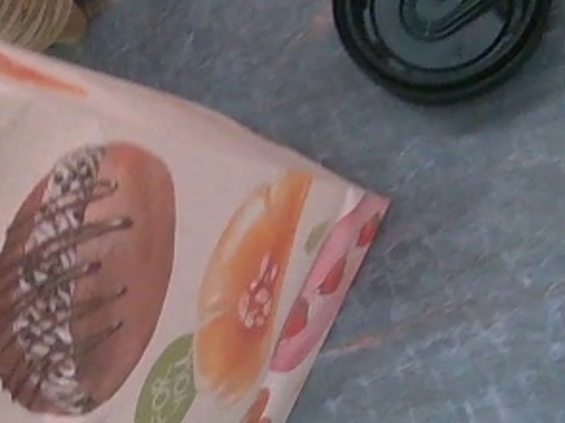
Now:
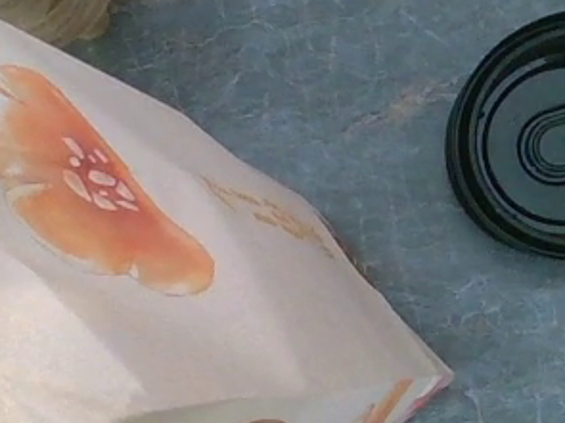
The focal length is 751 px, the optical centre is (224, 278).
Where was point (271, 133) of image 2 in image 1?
[225, 73]
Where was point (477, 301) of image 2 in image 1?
[416, 161]
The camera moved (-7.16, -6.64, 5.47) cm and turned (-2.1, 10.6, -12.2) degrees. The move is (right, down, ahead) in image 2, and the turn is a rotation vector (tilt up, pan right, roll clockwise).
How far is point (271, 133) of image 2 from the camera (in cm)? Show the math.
Match in image 1: (225, 73)
Lens distortion: small
Corrected for the turn = (225, 73) rotated by (2.1, -10.6, 12.2) degrees = (133, 31)
Parallax in x = 133 - 271 = -138 px
Pixels from centre = 133 - 224 = -91 px
Depth = (focal length × move right - pixels from centre × move ahead) / parallax = (751 × (-7.16) - (-91) × 5.47) / (-138) = (-5377.16 - (-497.77)) / (-138) = -4879.39 / (-138) = 35.4 cm
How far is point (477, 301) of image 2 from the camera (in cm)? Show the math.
Match in image 1: (416, 161)
Lens distortion: small
Corrected for the turn = (416, 161) rotated by (2.1, -10.6, 12.2) degrees = (297, 165)
Parallax in x = 297 - 477 = -180 px
Pixels from centre = 297 - 224 = 73 px
Depth = (focal length × move right - pixels from centre × move ahead) / parallax = (751 × (-7.16) - 73 × 5.47) / (-180) = (-5377.16 - 399.31) / (-180) = -5776.47 / (-180) = 32.1 cm
